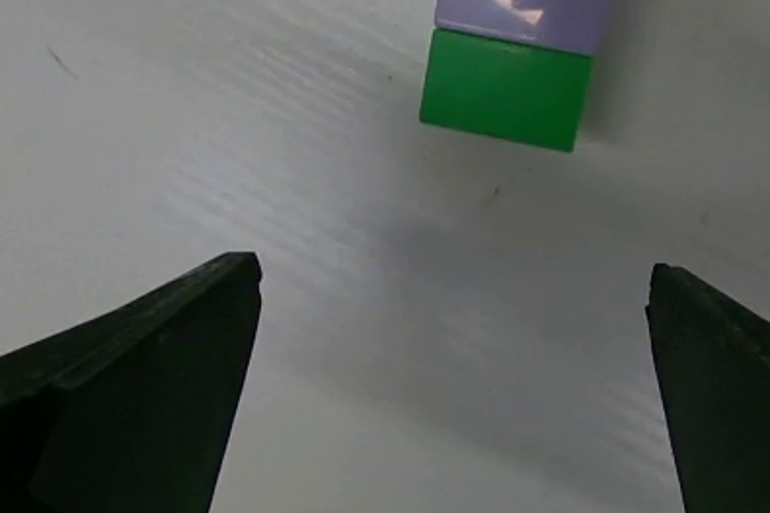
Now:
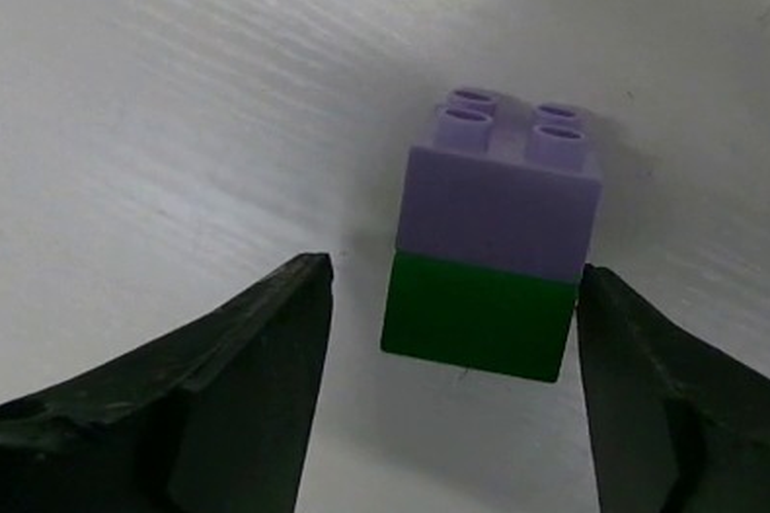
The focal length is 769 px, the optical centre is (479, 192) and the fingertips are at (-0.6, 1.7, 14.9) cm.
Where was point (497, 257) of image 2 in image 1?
[521, 28]
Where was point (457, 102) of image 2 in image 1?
out of view
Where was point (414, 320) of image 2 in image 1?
[448, 93]
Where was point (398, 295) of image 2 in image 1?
[436, 75]
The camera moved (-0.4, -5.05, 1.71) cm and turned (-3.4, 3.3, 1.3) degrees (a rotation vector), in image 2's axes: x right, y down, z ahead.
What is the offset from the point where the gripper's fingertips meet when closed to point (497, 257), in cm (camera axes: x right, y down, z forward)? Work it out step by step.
Same point in image 1: (521, 28)
Lens distortion: small
Without the rotation = (521, 28) rotated by (3.4, -3.3, -1.3) degrees = (473, -21)
Shift in y = -21 − 257 = -278 px
Pixels from centre = -21 − 192 = -213 px
Depth = (focal length × move down − pixels from centre × move ahead) ÷ shift = (769 × (-5.05) − (-213) × 1.71) ÷ (-278) = (-3883.45 − (-364.23)) ÷ (-278) = -3519.22 ÷ (-278) = 12.7 cm
Right of the camera = (x − centre x) × depth ÷ focal length = (497 − 479) × 12.7 ÷ 769 = 0.3 cm
Down from the camera = (y − centre y) × depth ÷ focal length = (257 − 192) × 12.7 ÷ 769 = 1.1 cm
From the fingertips = (right, down, depth) − fingertips = (0.3, 1.1, 12.7) − (-0.6, 1.7, 14.9) = (0.9, -0.6, -2.2) cm
Between the fingers? no
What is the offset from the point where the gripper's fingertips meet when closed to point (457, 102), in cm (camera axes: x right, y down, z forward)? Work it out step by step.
Same point in image 1: out of view, so can't triangulate
Depth ≈ 13.7 cm
Right of the camera = (x − centre x) × depth ÷ focal length = (457 − 479) × 13.7 ÷ 769 = -0.4 cm
Down from the camera = (y − centre y) × depth ÷ focal length = (102 − 192) × 13.7 ÷ 769 = -1.6 cm
From the fingertips = (right, down, depth) − fingertips = (-0.4, -1.6, 13.7) − (-0.6, 1.7, 14.9) = (0.2, -3.3, -1.2) cm
Between the fingers? no
